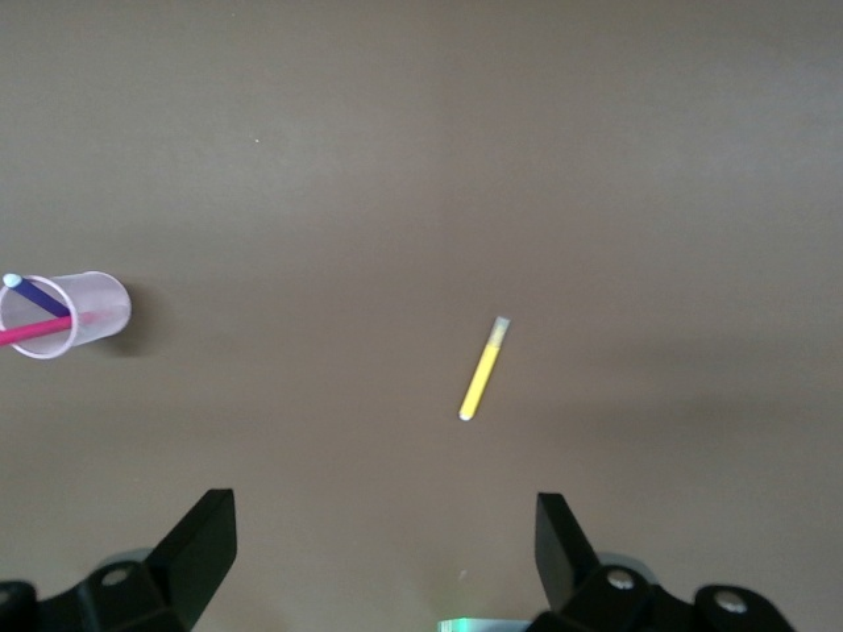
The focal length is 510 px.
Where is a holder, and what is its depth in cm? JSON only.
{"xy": [79, 315], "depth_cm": 53.9}
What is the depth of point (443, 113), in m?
0.564
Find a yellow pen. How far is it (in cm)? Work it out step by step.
Location: (482, 370)
Edges: (464, 421), (504, 318)
Span in the image = √((504 - 464)² + (421 - 318)²) = 110 px
Actual span ≈ 13.5 cm
Distance from the camera = focal length × actual span / span in the image = 510 × 13.5 / 110 = 62.6 cm
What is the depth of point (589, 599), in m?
0.099
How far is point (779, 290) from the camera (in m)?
0.572
